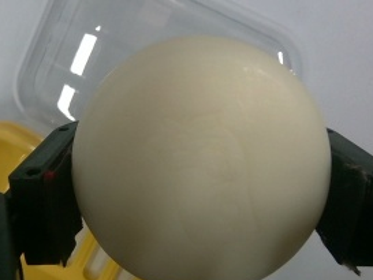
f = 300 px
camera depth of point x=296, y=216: 8 cm
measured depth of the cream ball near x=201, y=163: 7 cm
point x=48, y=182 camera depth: 7 cm
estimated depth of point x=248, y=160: 7 cm
